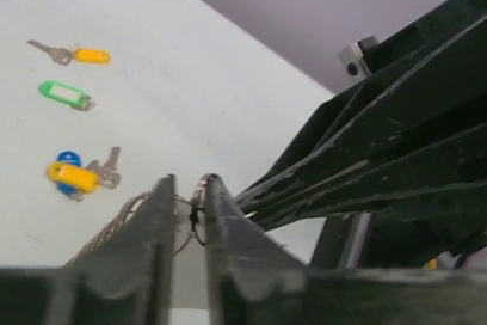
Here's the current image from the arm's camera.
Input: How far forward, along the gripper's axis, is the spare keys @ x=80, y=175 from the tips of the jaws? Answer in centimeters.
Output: 16.5 centimeters more.
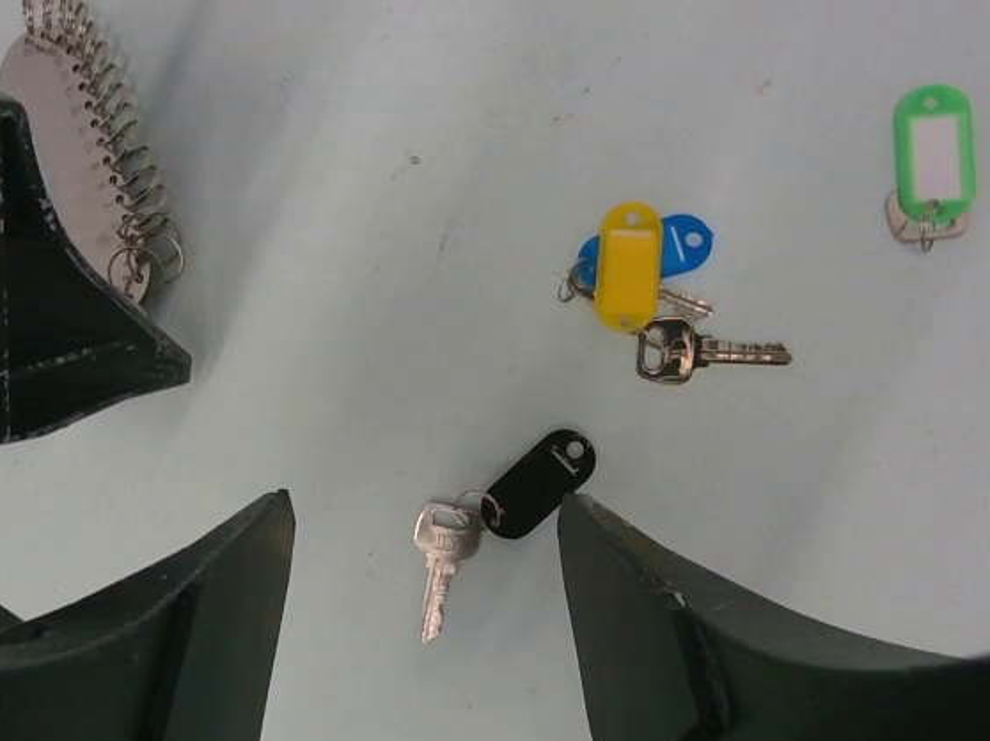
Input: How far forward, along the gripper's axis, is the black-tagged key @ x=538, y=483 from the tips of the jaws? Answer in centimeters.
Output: 6.4 centimeters more.
